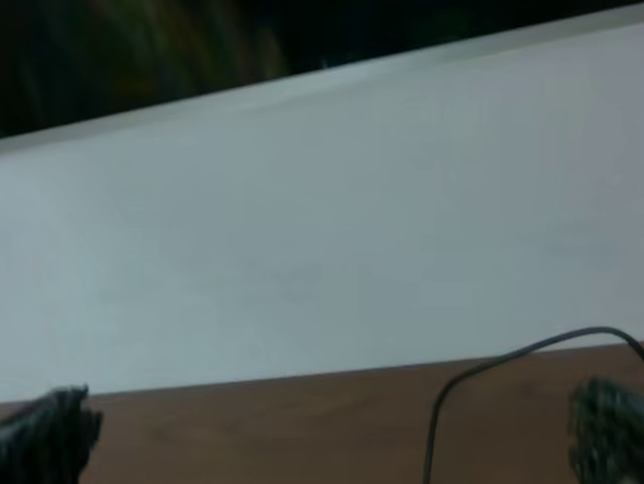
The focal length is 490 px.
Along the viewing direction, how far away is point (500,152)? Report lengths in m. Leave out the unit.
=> 0.563
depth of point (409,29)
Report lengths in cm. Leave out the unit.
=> 58.6
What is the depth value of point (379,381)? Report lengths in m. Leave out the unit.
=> 0.621
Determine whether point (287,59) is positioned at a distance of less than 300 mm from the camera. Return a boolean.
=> false
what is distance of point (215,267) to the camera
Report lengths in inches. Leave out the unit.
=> 25.3
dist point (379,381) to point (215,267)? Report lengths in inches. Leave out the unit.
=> 10.1
